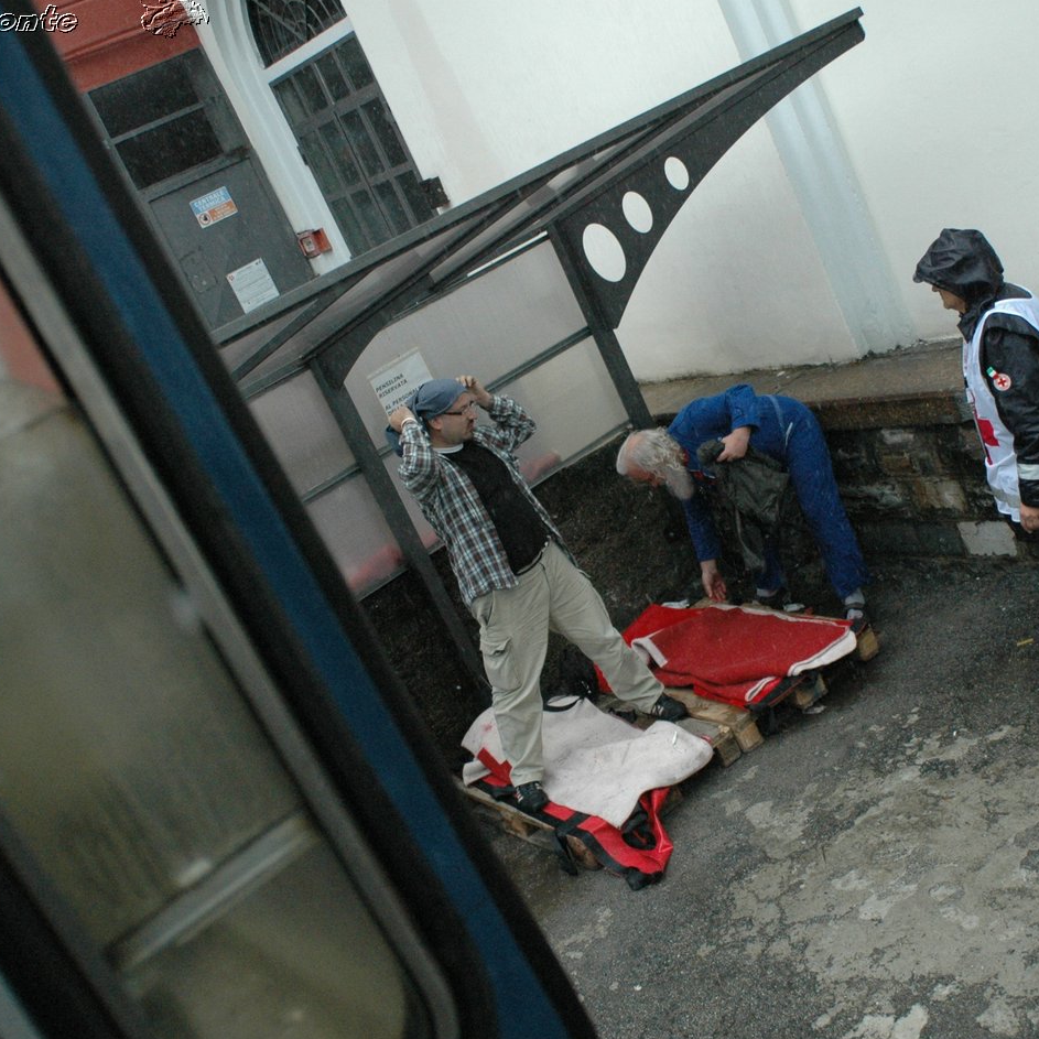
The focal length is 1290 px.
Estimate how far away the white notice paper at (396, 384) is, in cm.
571.9
